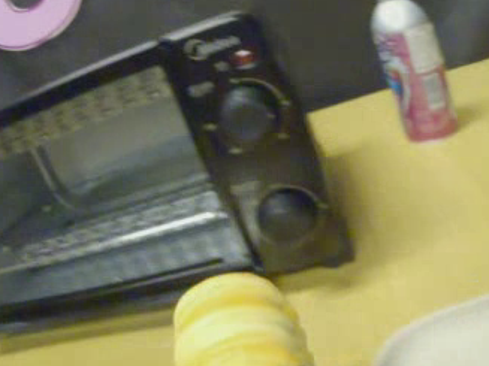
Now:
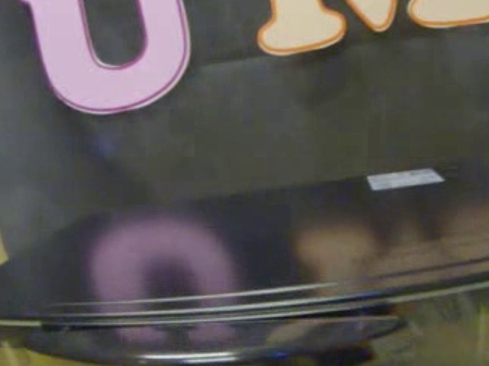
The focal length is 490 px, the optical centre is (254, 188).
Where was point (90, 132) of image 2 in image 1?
[23, 65]
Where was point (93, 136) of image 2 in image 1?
[26, 68]
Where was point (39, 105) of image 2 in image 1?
out of view
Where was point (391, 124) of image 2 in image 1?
[251, 7]
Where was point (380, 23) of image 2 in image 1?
out of view
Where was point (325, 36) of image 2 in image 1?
out of view
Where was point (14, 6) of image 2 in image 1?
out of view
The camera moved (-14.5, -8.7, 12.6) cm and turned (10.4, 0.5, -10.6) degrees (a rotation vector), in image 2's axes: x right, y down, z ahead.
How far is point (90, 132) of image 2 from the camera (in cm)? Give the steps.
Same point in image 1: (23, 65)
Lens distortion: too large to triangulate
Depth by eye ~ 71.1 cm
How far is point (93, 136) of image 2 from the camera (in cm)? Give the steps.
Same point in image 1: (26, 68)
Lens distortion: too large to triangulate
Depth by eye ~ 71.2 cm
